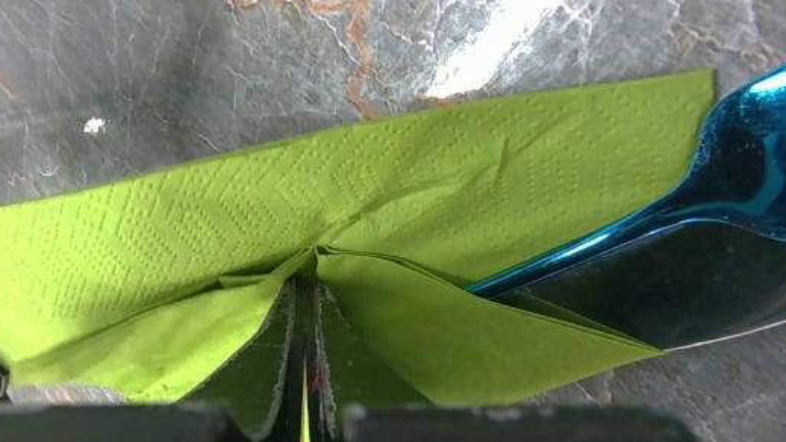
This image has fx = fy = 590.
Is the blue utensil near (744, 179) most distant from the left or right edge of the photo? left
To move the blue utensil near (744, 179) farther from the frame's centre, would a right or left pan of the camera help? left
